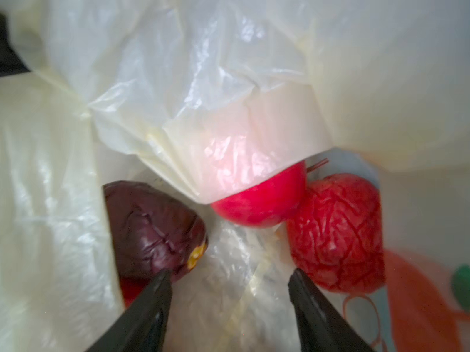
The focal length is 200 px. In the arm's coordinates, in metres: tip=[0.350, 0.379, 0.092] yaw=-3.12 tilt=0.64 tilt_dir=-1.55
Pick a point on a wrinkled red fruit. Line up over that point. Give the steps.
Wrinkled red fruit: at (337, 231)
Spot straight below the gripper: (233, 253)
Offset right in the image ~ 0.056 m
Offset up in the image ~ 0.024 m
Image right, in the arm's axes = (cos(yaw), sin(yaw)) = (cos(-3.12), sin(-3.12)) = (-1.000, -0.022)
Image up, in the arm's axes = (-sin(yaw), cos(yaw)) = (0.022, -1.000)
Move = offset right * image right + offset up * image up = 0.056 * (-1.000, -0.022) + 0.024 * (0.022, -1.000) = (-0.055, -0.025) m
New position = tip + move = (0.350, 0.379) + (-0.055, -0.025) = (0.295, 0.354) m
Distance to move = sqrt((-0.055)**2 + (-0.025)**2) = 0.060 m
Lined up to begin with (within 0.02 m)? 0.060 >= 0.02, so no
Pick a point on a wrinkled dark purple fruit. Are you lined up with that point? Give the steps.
Wrinkled dark purple fruit: at (151, 225)
Spot straight below the gripper: (233, 253)
Offset right in the image ~ -0.047 m
Offset up in the image ~ 0.025 m
Image right, in the arm's axes = (cos(yaw), sin(yaw)) = (cos(-3.12), sin(-3.12)) = (-1.000, -0.022)
Image up, in the arm's axes = (-sin(yaw), cos(yaw)) = (0.022, -1.000)
Move = offset right * image right + offset up * image up = -0.047 * (-1.000, -0.022) + 0.025 * (0.022, -1.000) = (0.048, -0.024) m
New position = tip + move = (0.350, 0.379) + (0.048, -0.024) = (0.398, 0.355) m
Distance to move = sqrt(0.048**2 + (-0.024)**2) = 0.054 m
Lined up (within 0.02 m)? 0.054 >= 0.02, so no
